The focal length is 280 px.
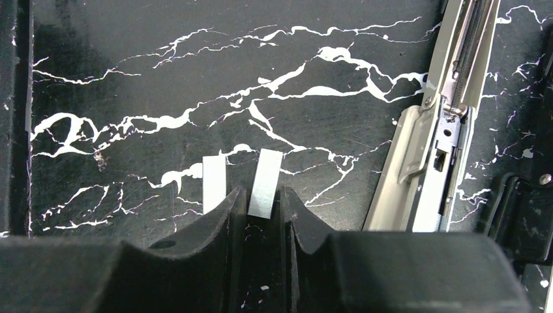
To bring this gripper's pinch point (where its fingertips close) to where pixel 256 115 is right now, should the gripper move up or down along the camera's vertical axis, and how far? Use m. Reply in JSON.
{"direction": "up", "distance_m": 0.043}

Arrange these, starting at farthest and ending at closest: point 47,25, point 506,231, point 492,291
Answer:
1. point 47,25
2. point 506,231
3. point 492,291

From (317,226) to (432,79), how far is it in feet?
0.40

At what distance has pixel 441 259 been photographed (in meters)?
0.03

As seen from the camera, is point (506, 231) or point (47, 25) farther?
point (47, 25)

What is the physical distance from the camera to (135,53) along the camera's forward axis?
17.5cm

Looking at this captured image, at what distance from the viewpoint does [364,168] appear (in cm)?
16.1

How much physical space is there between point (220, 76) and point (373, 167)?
10.6 cm

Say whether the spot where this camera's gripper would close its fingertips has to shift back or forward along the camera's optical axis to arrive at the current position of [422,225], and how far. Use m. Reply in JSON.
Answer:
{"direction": "back", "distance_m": 0.024}

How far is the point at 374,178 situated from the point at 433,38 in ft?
0.35

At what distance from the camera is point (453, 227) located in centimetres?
15.4

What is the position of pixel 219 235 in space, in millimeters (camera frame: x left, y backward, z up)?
(18, -89, -24)

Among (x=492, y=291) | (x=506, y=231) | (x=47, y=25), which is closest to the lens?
(x=492, y=291)

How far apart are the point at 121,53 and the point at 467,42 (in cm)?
20.7

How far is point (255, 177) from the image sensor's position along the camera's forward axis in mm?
153

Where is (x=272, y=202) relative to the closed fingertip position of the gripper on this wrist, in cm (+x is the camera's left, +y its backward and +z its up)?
(-0.6, -0.1, -0.5)

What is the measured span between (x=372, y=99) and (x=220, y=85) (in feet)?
0.31

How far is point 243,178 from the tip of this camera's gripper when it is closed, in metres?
0.01

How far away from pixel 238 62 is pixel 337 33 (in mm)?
68

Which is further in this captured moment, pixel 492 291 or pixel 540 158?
pixel 540 158

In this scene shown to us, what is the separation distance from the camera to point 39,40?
17.5 centimetres

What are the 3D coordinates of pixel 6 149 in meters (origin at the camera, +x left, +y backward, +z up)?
(0.150, -0.156, 0.005)

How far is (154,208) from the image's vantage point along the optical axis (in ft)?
0.49

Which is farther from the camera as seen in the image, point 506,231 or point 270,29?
point 270,29

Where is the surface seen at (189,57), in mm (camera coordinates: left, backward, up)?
(55, -176, 63)

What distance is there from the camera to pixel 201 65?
0.573 ft

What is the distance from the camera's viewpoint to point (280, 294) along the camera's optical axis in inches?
5.57
